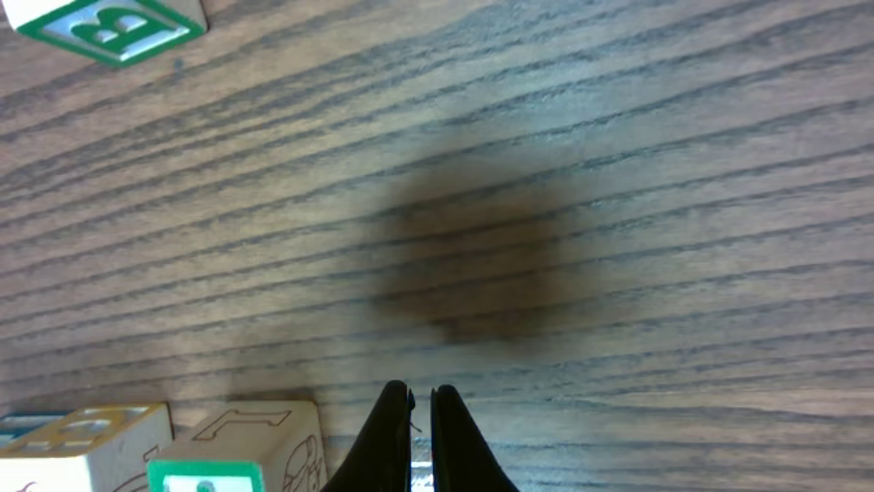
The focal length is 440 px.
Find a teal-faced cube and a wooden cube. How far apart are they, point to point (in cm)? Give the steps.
Teal-faced cube: pixel (116, 32), depth: about 10.8 cm
Wooden cube: pixel (250, 451), depth: about 10.2 cm
Offset in the image plane: about 10.7 cm
Depth offset = 10.8 - 10.2 = 0.6 cm
Distance = sqrt(offset in the image plane^2 + depth offset^2) = sqrt(10.7^2 + 0.6^2) = 10.7 cm
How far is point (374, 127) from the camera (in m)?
0.117
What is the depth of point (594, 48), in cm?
10.6
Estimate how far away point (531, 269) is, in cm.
11.4
